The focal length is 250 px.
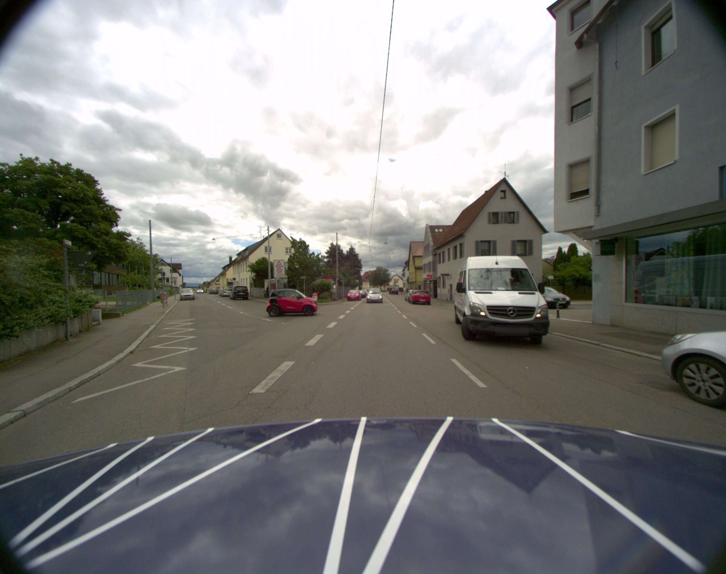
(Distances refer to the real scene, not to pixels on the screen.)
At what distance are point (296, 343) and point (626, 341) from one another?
965 centimetres

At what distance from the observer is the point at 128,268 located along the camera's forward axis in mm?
71386

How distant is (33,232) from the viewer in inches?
636

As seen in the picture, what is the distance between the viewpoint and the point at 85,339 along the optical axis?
345 inches

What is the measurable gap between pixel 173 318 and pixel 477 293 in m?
16.5

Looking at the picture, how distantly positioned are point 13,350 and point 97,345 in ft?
6.42

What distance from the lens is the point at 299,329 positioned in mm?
10505

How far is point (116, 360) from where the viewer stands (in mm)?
6332

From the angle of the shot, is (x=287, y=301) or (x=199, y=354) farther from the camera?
(x=287, y=301)

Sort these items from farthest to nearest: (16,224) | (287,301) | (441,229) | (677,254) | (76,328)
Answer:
(441,229) → (16,224) → (287,301) → (76,328) → (677,254)

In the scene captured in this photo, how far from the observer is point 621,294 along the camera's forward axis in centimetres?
872

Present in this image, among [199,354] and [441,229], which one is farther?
[441,229]

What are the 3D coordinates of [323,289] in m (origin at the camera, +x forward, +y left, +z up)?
(31.09, 4.99, 0.09)

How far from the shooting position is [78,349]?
24.0 feet

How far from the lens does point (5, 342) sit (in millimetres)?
5268

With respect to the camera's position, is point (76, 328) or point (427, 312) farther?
point (427, 312)

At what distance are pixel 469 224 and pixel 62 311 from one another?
2628 centimetres

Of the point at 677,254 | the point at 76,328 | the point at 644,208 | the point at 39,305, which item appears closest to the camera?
the point at 39,305

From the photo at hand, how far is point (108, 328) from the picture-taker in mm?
11313

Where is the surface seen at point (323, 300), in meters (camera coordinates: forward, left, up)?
(28.05, 4.54, -1.18)

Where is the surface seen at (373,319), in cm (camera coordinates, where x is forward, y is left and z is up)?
(1294, -47, -149)

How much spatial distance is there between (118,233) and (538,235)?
34.6 meters

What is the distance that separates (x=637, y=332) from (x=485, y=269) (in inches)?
215
